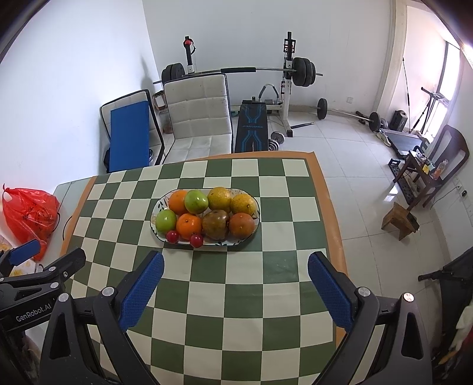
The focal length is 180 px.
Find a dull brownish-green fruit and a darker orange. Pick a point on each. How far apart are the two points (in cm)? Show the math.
Dull brownish-green fruit: pixel (215, 224), depth ~ 37.2 cm
Darker orange: pixel (241, 225), depth ~ 36.6 cm
Difference across the image ~ 5.3 cm
Depth difference = 37.2 - 36.6 = 0.6 cm
Straight-line distance = sqrt(difference across the image**2 + depth difference**2) = sqrt(5.3**2 + 0.6**2) = 5.3 cm
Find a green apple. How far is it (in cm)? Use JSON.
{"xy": [165, 220], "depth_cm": 39.7}
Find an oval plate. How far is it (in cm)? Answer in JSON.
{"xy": [158, 204], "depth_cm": 46.1}
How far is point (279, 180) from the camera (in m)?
0.513
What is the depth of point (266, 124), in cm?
161.9
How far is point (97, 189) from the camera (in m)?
0.554
